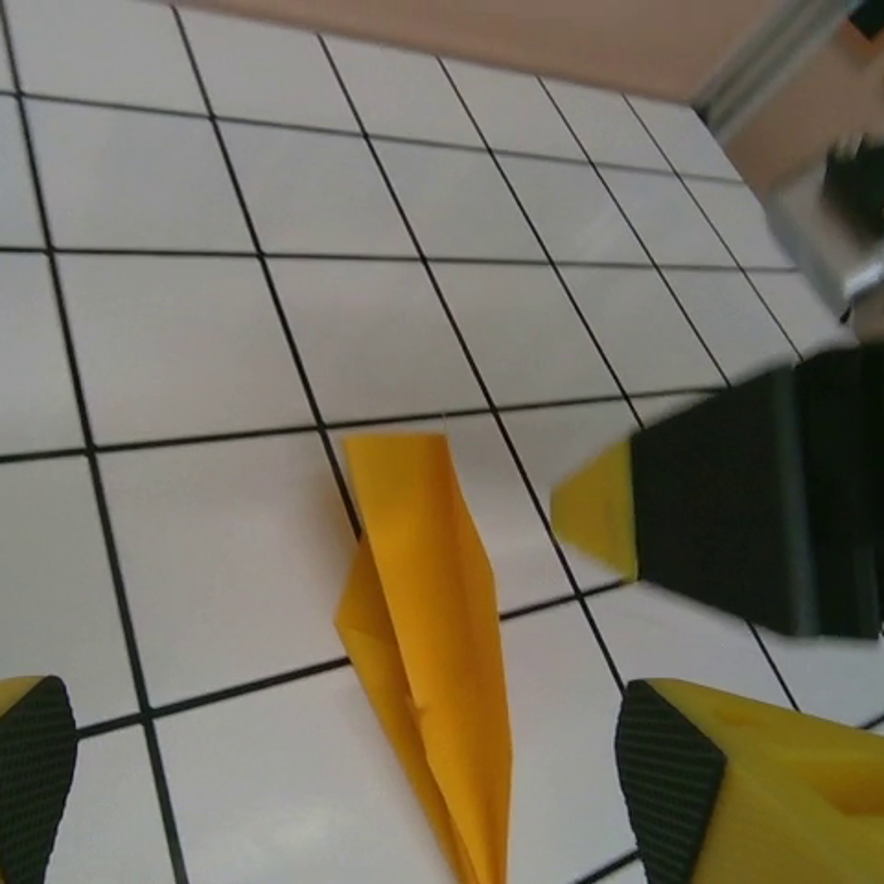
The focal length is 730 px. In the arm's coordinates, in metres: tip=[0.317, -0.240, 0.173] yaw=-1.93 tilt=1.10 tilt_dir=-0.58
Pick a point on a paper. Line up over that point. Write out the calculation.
Paper: pixel (418, 608)
Going straight down, the gripper lands at: (127, 835)
Gap right in the image ≈ 0.088 m
Gap up in the image ≈ 0.076 m
Image right, in the arm's axes = (cos(yaw), sin(yaw)) = (cos(-1.93), sin(-1.93)) = (-0.352, -0.936)
Image up, in the arm's axes = (-sin(yaw), cos(yaw)) = (0.936, -0.352)
Move = gap right × image right + gap up × image up = 0.088 × (-0.352, -0.936) + 0.076 × (0.936, -0.352) = (0.040, -0.109) m
Goal = tip + move = (0.317, -0.240) + (0.040, -0.109) = (0.357, -0.349) m
Distance to move = √(0.040² + (-0.109)²) = 0.116 m
Lined up before moving (within 0.02 m)? 0.116 ≥ 0.02, so no
